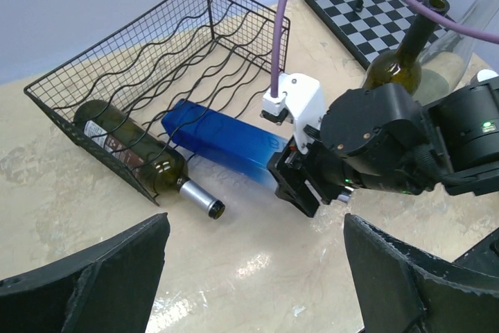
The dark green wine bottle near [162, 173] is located thirty-four centimetres from the end effector's fingertips.
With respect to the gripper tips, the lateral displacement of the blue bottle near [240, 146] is four centimetres left.
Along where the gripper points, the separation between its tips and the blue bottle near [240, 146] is twenty-three centimetres.
